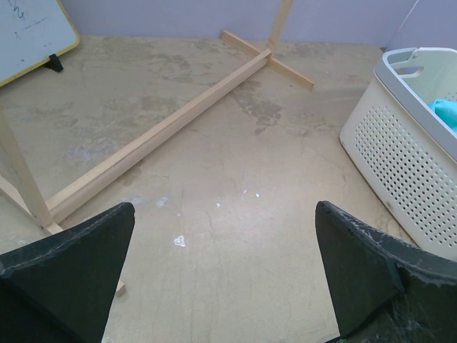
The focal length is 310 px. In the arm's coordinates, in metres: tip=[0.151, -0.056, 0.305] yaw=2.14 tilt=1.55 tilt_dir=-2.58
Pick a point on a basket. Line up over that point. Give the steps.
Basket: pixel (429, 177)
Going straight down, the gripper lands at: (175, 333)
Offset right in the image ≈ 0.349 m
Offset up in the image ≈ 0.200 m
Image right, in the arm's axes = (cos(yaw), sin(yaw)) = (cos(2.14), sin(2.14)) = (-0.539, 0.842)
Image up, in the arm's axes = (-sin(yaw), cos(yaw)) = (-0.842, -0.539)
Move = offset right · image right + offset up · image up = 0.349 · (-0.539, 0.842) + 0.200 · (-0.842, -0.539) = (-0.357, 0.186) m
New position = tip + move = (0.151, -0.056) + (-0.357, 0.186) = (-0.206, 0.130) m
Distance to move = √((-0.357)² + 0.186²) = 0.403 m
Lined up already (within 0.02 m)? 0.403 ≥ 0.02, so no
